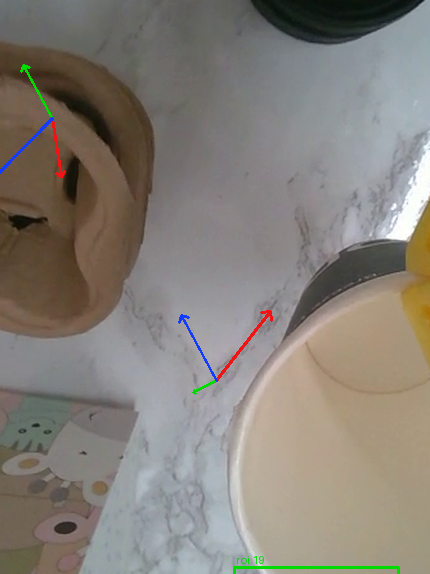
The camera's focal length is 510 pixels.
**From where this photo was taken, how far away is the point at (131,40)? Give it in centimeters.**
About 24.4 cm from the camera.

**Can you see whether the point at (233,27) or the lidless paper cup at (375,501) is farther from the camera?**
The point at (233,27), I'd say.

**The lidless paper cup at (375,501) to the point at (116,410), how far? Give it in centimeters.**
That's roughly 18.6 cm.

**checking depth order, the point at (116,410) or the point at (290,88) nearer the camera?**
That's the point at (290,88).

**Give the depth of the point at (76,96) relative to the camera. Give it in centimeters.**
I'd say 18.5 cm.

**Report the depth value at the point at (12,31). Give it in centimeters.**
Depth: 24.6 cm.

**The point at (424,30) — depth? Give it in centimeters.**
Somewhere near 23.6 cm.

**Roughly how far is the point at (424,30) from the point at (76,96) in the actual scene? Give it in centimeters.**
About 16.7 cm, straight-line.

